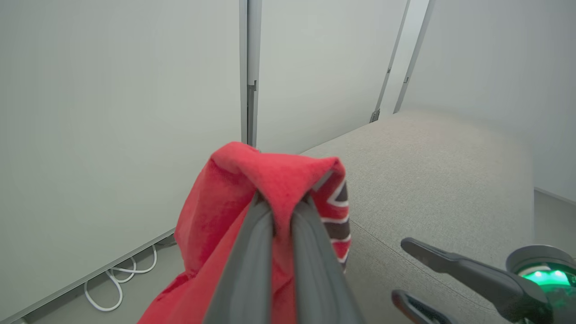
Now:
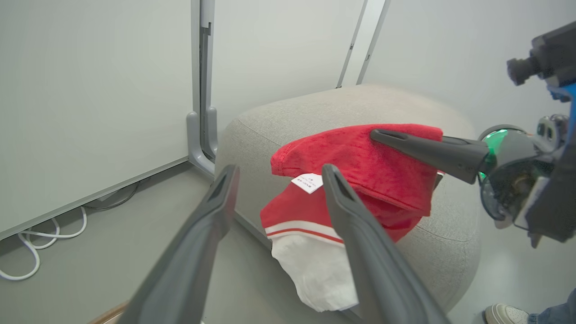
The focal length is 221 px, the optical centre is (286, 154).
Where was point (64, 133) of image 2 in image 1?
[143, 189]
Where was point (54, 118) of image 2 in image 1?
[136, 179]
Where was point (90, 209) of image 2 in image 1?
[159, 245]
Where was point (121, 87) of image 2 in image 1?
[186, 146]
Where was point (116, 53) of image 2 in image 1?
[182, 121]
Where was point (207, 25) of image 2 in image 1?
[253, 83]
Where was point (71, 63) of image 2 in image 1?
[149, 135]
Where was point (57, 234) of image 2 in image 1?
[134, 269]
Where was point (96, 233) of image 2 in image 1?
[165, 268]
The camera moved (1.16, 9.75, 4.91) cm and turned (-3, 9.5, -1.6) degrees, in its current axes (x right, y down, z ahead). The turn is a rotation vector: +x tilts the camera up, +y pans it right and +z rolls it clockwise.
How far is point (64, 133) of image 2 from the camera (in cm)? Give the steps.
Match in image 1: (143, 189)
Lens distortion: too large to triangulate
Depth ~ 45.4 cm
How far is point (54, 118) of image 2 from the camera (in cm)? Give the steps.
Match in image 1: (136, 179)
Lens distortion: too large to triangulate
Depth ~ 43.0 cm
